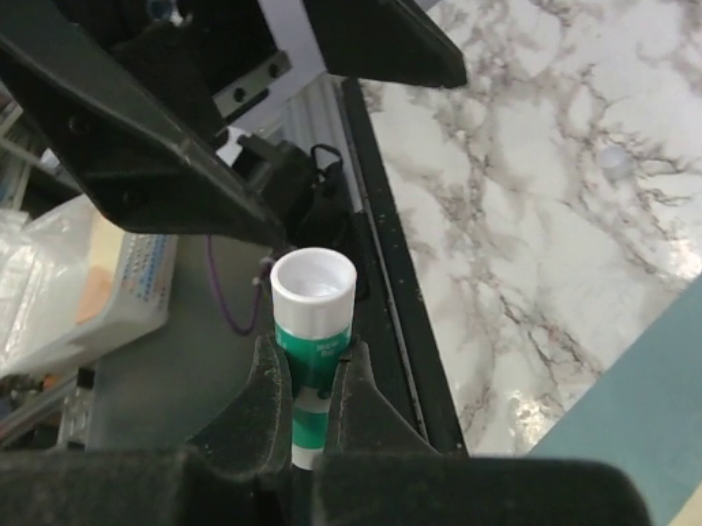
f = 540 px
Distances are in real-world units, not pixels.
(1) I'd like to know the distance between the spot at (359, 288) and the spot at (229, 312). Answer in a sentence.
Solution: The vector from the spot at (359, 288) to the spot at (229, 312) has a length of 0.202 metres.
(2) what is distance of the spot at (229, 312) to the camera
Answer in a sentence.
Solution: From where the picture was taken, the spot at (229, 312) is about 0.659 metres away.
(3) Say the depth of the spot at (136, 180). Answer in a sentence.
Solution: The range from the camera to the spot at (136, 180) is 0.174 metres.
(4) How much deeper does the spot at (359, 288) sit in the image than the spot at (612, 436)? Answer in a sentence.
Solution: The distance from the camera to the spot at (359, 288) minus the distance to the spot at (612, 436) comes out to 0.194 metres.
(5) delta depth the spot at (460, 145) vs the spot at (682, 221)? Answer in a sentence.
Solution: The depth gap between the spot at (682, 221) and the farther spot at (460, 145) is 0.168 metres.
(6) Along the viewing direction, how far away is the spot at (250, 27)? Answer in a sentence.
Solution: From where the picture was taken, the spot at (250, 27) is about 0.226 metres away.
